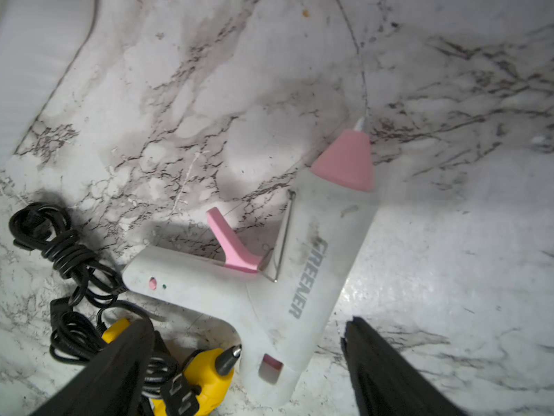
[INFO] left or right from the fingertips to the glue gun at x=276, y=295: right
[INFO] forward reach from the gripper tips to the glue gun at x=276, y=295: 29 mm
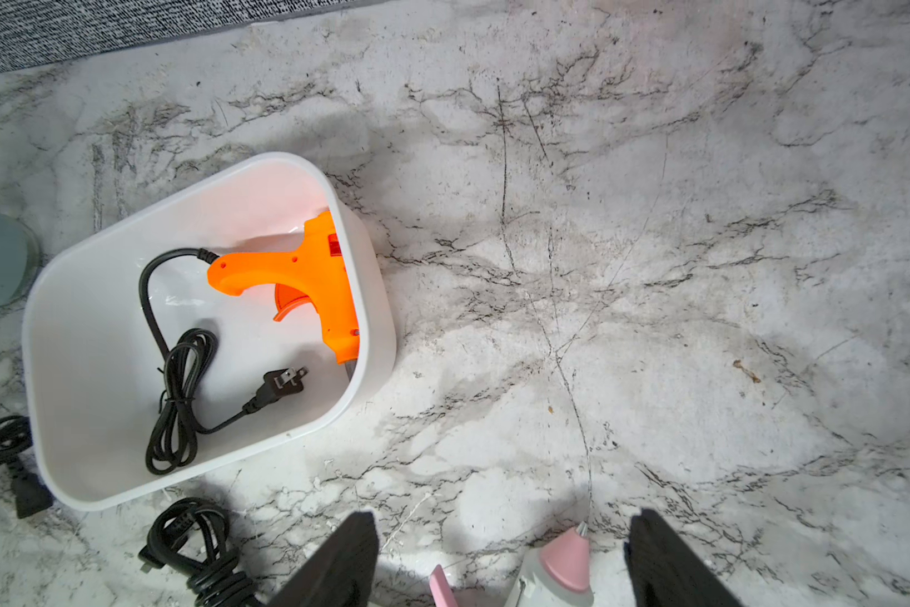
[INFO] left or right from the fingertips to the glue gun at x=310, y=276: left
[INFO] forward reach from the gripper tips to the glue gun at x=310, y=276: 184 mm
